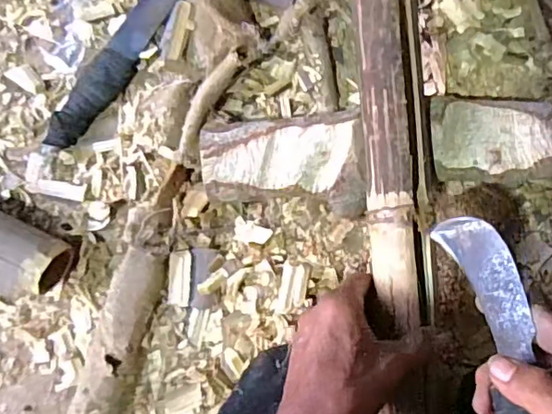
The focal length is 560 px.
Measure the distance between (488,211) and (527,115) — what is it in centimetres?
10.3

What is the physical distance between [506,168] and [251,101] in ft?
0.82

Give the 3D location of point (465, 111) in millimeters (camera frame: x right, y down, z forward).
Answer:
(172, -87, 477)

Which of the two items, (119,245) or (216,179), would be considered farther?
(119,245)

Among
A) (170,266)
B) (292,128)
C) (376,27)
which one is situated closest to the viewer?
(376,27)

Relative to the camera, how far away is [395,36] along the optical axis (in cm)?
43.4

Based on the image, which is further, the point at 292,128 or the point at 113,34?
the point at 113,34

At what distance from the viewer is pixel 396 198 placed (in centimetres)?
43.7

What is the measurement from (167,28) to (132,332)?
28.9cm

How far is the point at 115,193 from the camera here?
0.56 m

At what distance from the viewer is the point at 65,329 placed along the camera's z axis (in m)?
0.56

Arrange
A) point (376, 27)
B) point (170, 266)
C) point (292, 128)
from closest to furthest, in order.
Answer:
point (376, 27) → point (292, 128) → point (170, 266)

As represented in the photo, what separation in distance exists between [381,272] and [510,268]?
0.375ft

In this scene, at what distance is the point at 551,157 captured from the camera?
45.3cm

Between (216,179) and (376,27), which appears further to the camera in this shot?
(216,179)

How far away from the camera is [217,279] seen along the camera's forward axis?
0.53 metres

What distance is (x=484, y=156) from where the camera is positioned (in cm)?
46.1

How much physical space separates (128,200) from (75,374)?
161mm

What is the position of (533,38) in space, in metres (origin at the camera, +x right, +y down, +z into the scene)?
(0.257, -0.169, 0.507)

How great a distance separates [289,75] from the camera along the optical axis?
531 mm

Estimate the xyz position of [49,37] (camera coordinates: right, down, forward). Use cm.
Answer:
(-21.2, -16.7, 59.0)

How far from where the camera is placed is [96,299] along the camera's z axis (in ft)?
1.82

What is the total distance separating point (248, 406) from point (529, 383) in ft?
0.84
